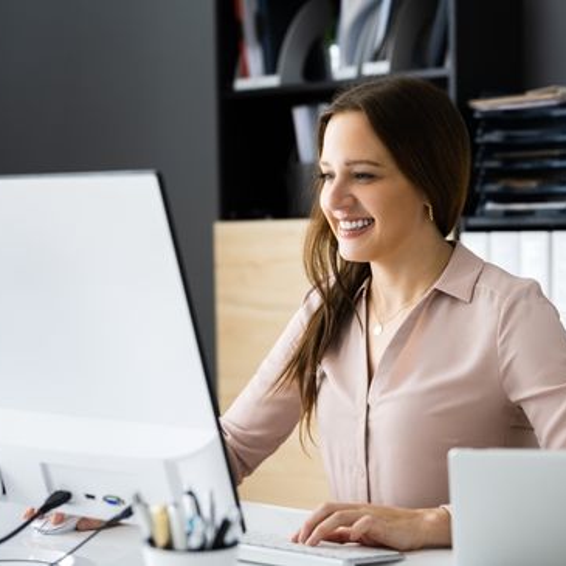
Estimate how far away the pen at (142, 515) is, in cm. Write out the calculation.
Opposite edges: (136, 492), (152, 544)
Actual size across the view ≈ 6.7 cm
Size in the image = sqrt((152 - 136)^2 + (544 - 492)^2) = 54 px
Focal length ≈ 2000 px
Depth = focal length * actual size / size in the image = 2000 * 6.7 / 54 = 248.1 cm
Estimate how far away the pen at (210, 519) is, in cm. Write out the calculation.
Opposite edges: (212, 492), (210, 547)
Actual size across the view ≈ 6.9 cm
Size in the image = sqrt((212 - 210)^2 + (547 - 492)^2) = 55 px
Depth = focal length * actual size / size in the image = 2000 * 6.9 / 55 = 250.9 cm
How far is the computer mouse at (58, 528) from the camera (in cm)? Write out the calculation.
Opposite edges: (31, 525), (77, 524)
Actual size across the view ≈ 7.2 cm
Size in the image = sqrt((77 - 31)^2 + (525 - 524)^2) = 46 px
Depth = focal length * actual size / size in the image = 2000 * 7.2 / 46 = 313.0 cm
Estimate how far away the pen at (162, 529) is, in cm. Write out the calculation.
Opposite edges: (159, 505), (162, 548)
Actual size across the view ≈ 5.3 cm
Size in the image = sqrt((162 - 159)^2 + (548 - 505)^2) = 43 px
Depth = focal length * actual size / size in the image = 2000 * 5.3 / 43 = 246.5 cm
